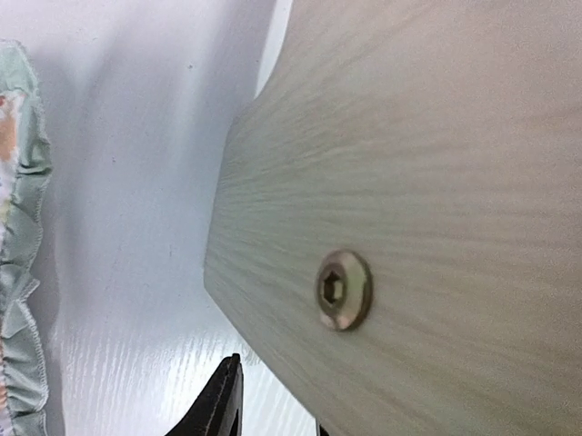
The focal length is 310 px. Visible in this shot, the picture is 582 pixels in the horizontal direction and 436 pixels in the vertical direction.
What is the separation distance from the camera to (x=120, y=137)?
119 millimetres

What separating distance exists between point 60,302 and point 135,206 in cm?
5.7

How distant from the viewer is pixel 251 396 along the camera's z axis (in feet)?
0.459

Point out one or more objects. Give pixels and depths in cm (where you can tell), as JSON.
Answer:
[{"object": "headboard", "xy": [409, 181]}, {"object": "pillow", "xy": [18, 273], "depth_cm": 7.6}]

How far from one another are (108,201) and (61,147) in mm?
34

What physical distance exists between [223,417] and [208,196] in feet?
0.299

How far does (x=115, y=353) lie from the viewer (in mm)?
118

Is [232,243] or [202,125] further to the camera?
[202,125]

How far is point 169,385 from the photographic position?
0.414 ft

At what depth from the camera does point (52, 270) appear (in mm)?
109

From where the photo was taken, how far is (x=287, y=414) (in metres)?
0.147

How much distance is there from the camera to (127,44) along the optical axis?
4.65 inches

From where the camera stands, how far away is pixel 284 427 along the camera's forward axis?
0.479 ft

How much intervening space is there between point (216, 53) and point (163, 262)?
0.100m

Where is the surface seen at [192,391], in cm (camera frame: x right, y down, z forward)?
(-4.4, 8.7, 13.0)

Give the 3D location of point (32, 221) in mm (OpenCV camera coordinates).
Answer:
(-87, 3, 84)

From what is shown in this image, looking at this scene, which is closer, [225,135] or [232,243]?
[232,243]
